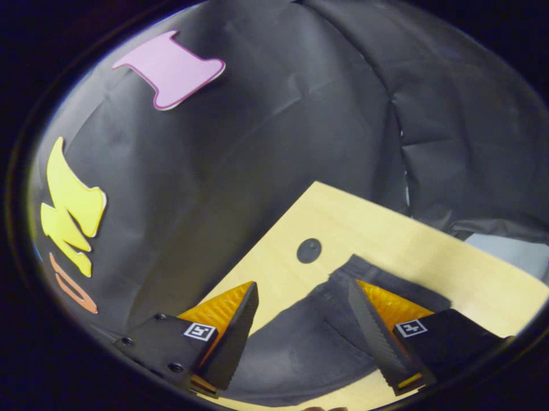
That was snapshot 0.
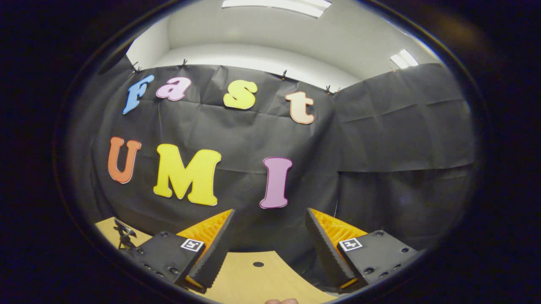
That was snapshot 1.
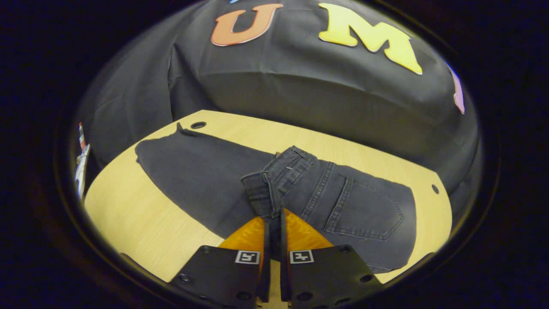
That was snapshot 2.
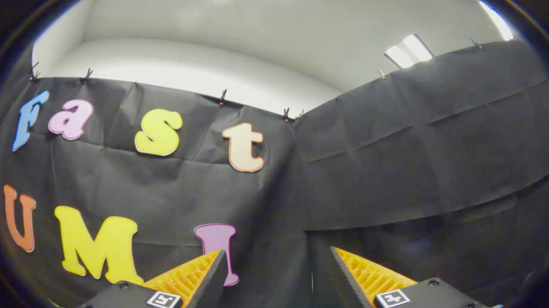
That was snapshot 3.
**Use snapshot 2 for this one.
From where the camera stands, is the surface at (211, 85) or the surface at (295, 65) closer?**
The surface at (295, 65), by the look of it.

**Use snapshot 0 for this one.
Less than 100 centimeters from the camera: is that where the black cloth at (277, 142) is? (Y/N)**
Y

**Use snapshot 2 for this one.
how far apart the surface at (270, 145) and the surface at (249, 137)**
Somewhere around 8.1 centimeters.

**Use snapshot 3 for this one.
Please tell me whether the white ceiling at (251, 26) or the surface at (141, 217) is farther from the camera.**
the white ceiling at (251, 26)

